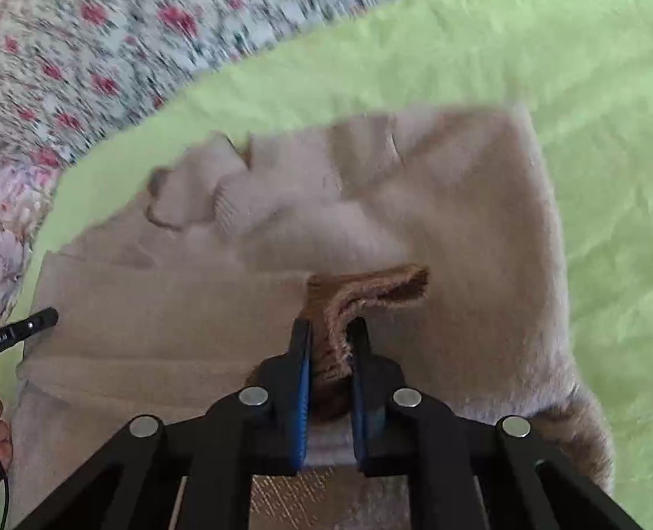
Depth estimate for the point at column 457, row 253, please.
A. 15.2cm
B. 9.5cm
A. 15.2cm
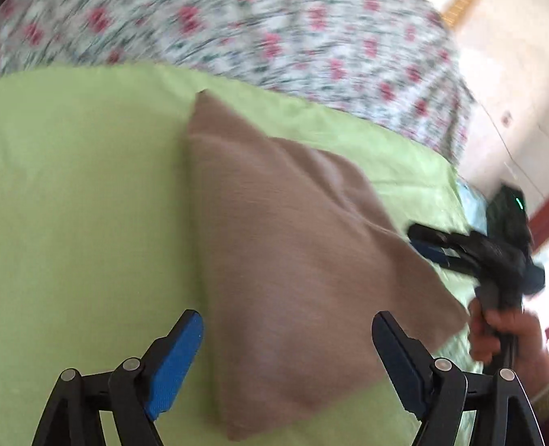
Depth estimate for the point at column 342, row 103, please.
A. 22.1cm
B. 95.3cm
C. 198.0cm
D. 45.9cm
D. 45.9cm
